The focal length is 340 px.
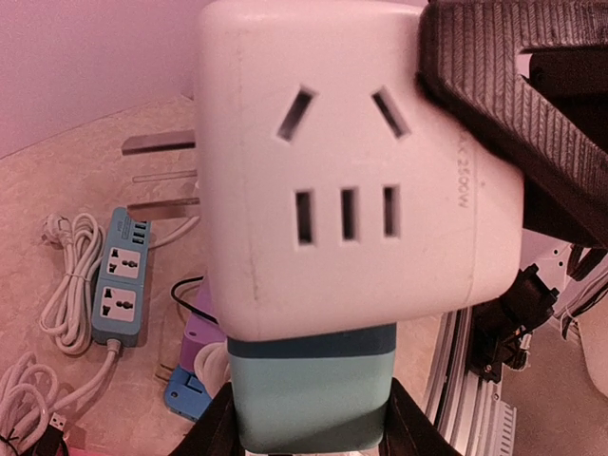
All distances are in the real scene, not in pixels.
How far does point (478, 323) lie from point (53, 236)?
2.031 feet

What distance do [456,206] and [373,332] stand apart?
0.039 metres

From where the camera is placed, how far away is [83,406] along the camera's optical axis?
22.8 cm

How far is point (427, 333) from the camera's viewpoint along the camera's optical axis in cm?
45.5

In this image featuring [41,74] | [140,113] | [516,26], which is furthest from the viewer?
[140,113]

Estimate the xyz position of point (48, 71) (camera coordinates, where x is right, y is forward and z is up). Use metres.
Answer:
(-0.400, 0.376, 0.245)

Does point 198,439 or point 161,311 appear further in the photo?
point 161,311

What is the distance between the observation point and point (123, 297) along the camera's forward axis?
0.954 feet

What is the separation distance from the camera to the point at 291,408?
3.01 inches

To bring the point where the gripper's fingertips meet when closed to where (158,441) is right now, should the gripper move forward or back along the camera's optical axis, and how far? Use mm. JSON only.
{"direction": "forward", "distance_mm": 142}

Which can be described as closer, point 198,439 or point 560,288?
point 198,439

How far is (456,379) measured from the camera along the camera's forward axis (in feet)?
1.336

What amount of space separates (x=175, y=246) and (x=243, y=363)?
0.360 metres

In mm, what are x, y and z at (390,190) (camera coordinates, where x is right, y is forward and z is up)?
(13, 50, 6)

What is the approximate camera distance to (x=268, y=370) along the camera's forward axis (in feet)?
0.248

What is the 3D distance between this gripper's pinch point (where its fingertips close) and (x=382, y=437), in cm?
2.6

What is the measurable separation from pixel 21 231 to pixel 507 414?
0.711 meters

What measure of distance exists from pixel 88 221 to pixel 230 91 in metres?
0.398

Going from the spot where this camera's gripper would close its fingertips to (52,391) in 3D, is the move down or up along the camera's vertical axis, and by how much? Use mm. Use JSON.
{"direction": "down", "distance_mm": 79}

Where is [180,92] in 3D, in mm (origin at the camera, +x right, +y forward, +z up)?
(-291, 707, 318)

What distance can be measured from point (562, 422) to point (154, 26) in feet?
3.396

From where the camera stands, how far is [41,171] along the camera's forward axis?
392 mm

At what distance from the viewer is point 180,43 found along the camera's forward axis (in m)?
0.602

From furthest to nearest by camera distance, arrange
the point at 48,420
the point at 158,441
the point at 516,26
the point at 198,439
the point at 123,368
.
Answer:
1. the point at 123,368
2. the point at 158,441
3. the point at 48,420
4. the point at 198,439
5. the point at 516,26

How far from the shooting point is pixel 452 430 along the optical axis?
1.122ft

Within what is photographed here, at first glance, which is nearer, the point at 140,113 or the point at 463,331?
the point at 463,331

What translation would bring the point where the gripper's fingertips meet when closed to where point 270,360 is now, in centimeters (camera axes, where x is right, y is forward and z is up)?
(-1.0, -1.9, 1.9)
